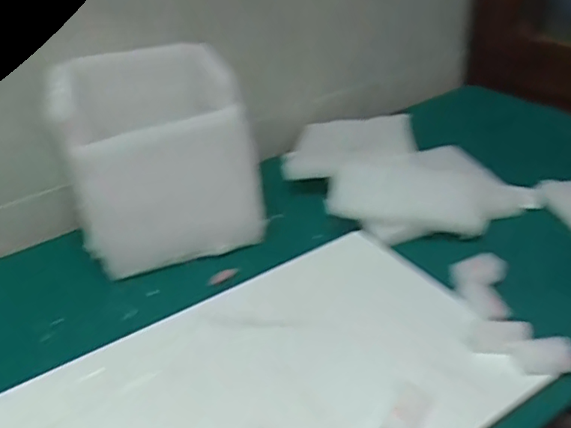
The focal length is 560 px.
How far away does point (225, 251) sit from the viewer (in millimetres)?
743

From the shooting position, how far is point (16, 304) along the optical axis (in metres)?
0.670

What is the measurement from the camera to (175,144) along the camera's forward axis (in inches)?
26.65

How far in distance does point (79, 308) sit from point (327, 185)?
38.2 cm

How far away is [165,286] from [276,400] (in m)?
0.236

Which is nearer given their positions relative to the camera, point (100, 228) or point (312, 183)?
point (100, 228)

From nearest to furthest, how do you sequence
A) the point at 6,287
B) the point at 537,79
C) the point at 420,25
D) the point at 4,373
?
the point at 4,373
the point at 6,287
the point at 537,79
the point at 420,25

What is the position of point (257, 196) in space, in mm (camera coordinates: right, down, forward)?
(-37, -23, 738)

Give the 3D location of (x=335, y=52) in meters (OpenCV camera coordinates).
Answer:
(0.100, -0.324, 1.117)

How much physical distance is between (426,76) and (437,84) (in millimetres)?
36

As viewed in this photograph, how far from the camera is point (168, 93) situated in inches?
31.12

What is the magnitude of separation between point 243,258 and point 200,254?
0.058 m

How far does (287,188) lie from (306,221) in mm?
93

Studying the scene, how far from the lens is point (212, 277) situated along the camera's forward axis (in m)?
0.711

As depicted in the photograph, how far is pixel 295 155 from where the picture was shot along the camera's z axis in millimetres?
913

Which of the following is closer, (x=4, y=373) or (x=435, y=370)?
(x=435, y=370)

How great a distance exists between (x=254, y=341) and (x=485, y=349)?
234mm

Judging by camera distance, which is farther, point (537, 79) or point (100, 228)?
point (537, 79)

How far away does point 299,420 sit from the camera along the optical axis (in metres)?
0.505

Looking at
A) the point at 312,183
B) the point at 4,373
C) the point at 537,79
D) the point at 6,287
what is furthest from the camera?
the point at 537,79

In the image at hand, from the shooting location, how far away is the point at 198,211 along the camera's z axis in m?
0.716

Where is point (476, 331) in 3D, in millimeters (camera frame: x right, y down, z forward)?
(195, 120, 571)

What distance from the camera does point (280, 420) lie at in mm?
512
